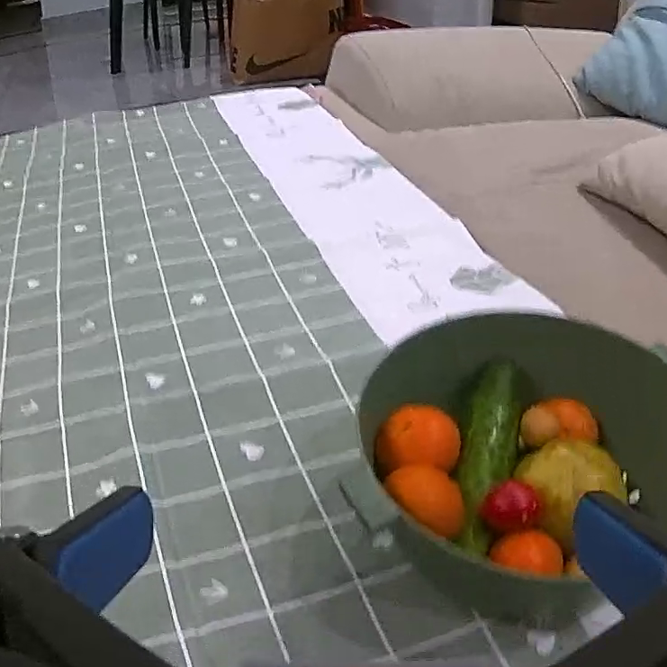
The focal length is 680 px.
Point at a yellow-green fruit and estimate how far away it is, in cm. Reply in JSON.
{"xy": [567, 469], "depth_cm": 33.6}
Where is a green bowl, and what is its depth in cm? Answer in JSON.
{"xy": [657, 433], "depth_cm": 37.5}
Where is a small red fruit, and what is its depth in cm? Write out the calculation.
Pixel: (512, 506)
Edge pixels: (480, 511), (539, 500)
Span in the image = sqrt((539 - 480)**2 + (511 - 500)**2) = 60 px
Real span ~ 3.0 cm
Depth = focal length * real span / span in the image = 680 * 3.0 / 60 = 34.0 cm
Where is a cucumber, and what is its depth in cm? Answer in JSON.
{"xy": [492, 412], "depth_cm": 37.7}
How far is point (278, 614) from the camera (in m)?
0.329
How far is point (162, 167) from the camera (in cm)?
80.7
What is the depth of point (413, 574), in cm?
35.2
